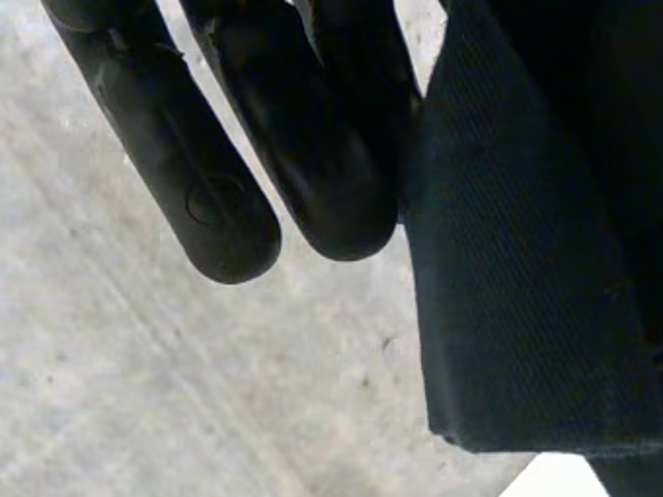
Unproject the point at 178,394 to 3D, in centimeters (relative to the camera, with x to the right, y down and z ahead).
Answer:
(-11.1, 10.8, 58.1)

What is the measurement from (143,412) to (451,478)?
10.10 inches

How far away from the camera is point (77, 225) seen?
0.584m

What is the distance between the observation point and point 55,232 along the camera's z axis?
1.894ft

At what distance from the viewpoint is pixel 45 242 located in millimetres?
574

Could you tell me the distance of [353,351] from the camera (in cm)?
63.2

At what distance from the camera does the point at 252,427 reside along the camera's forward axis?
59.4cm

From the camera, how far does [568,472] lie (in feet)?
1.951

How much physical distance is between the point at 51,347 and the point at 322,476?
22.1cm

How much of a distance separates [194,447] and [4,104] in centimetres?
28.3

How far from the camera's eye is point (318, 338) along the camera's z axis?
2.049 feet

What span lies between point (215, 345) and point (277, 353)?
0.160ft

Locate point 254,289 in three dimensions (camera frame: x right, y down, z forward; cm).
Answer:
(-5.9, 3.2, 61.6)

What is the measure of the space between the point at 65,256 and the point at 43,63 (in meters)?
0.146

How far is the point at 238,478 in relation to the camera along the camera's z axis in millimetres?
583

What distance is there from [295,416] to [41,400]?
7.09 inches

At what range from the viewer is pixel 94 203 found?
0.591m

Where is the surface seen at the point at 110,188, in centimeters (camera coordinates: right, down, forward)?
(-16.2, -4.5, 59.7)
